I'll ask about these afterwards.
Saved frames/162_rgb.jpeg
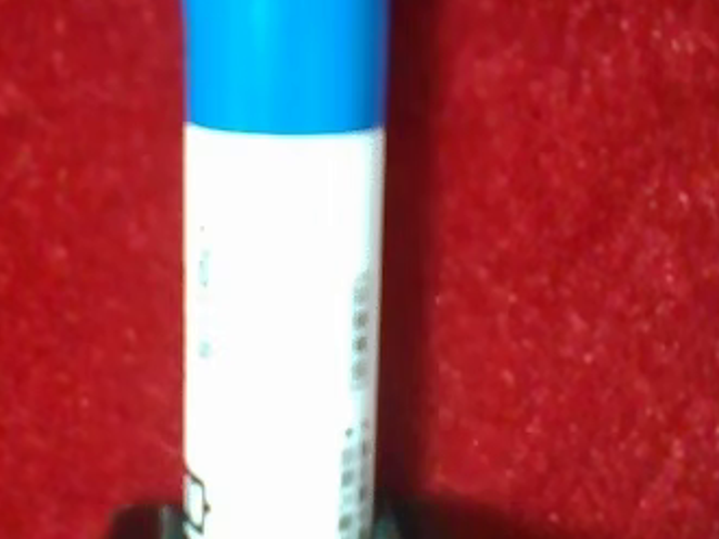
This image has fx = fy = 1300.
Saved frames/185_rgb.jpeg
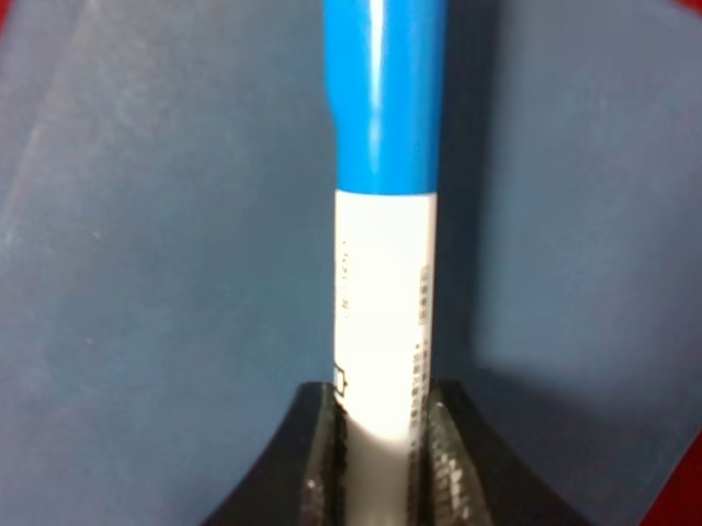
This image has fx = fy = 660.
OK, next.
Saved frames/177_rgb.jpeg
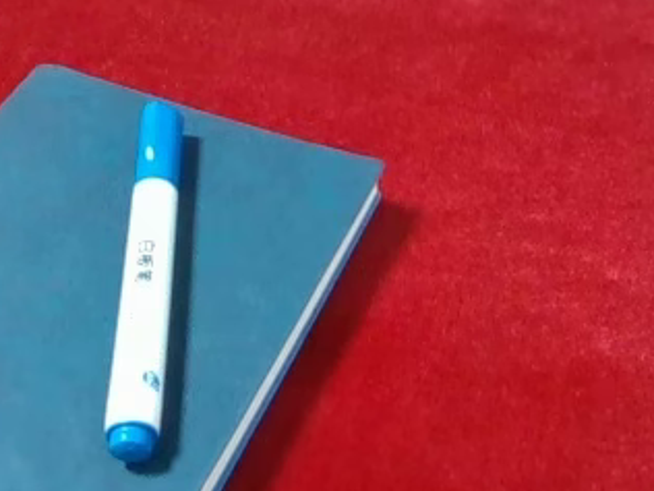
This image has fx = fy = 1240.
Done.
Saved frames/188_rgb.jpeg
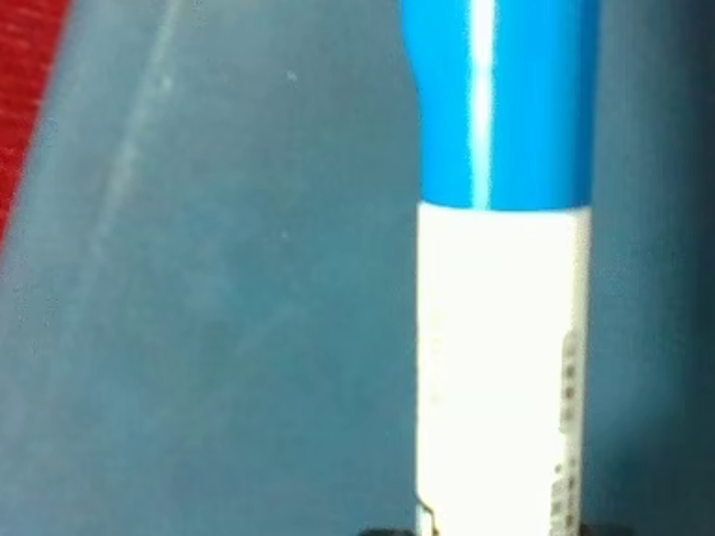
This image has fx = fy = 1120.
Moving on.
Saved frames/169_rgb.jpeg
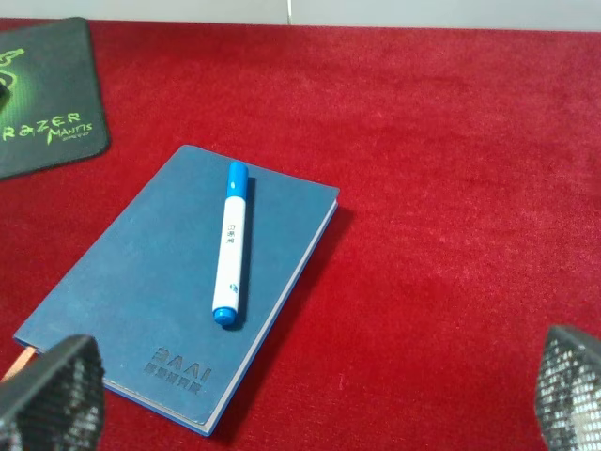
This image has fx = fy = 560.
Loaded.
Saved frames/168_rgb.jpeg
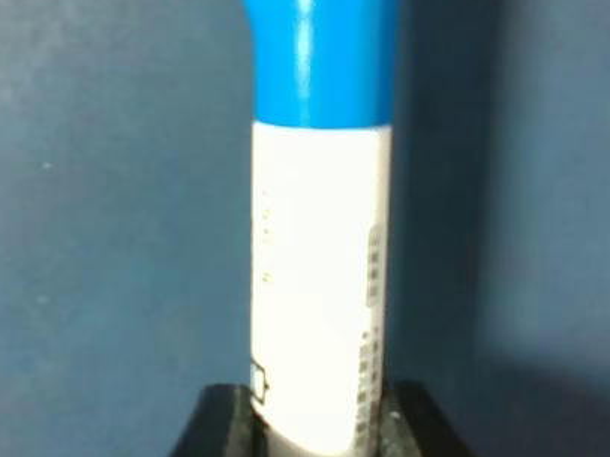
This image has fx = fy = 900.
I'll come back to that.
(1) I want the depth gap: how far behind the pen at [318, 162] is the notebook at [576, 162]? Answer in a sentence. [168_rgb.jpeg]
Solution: From the viewpoint, the notebook at [576, 162] is farther than the pen at [318, 162] by approximately 42 millimeters.
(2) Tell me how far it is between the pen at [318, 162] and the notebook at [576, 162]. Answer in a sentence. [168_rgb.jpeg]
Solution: The pen at [318, 162] and the notebook at [576, 162] are 57 millimeters apart.
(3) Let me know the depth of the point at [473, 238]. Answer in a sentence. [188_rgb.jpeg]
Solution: The point at [473, 238] is at a depth of 93 millimeters.
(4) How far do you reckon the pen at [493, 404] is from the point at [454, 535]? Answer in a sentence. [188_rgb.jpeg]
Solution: As the crow flies, the pen at [493, 404] to the point at [454, 535] is 13 millimeters.
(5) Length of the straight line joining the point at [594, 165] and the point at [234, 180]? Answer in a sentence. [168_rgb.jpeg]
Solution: The point at [234, 180] lies at a distance from the point at [594, 165] of about 54 millimeters.
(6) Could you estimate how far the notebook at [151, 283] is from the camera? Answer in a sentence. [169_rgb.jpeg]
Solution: In camera coordinates, the notebook at [151, 283] has a depth of 411 millimeters.
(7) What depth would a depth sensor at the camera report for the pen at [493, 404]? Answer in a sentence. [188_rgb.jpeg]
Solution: The pen at [493, 404] is at a depth of 95 millimeters.
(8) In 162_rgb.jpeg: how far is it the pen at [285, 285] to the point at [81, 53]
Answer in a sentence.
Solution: The straight-line distance between the pen at [285, 285] and the point at [81, 53] is 33 millimeters.
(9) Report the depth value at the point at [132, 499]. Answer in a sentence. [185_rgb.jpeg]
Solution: The camera sees the point at [132, 499] at a depth of 111 millimeters.
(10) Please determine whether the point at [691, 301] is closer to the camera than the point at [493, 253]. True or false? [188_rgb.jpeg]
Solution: False.
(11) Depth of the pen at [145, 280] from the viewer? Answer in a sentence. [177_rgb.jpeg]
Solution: The camera is separated from the pen at [145, 280] by 408 millimeters.
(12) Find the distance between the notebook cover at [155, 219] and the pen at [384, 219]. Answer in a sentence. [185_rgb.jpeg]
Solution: The segment joining the notebook cover at [155, 219] and the pen at [384, 219] has a length of 55 millimeters.
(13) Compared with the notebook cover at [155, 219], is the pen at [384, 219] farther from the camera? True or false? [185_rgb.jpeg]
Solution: False.
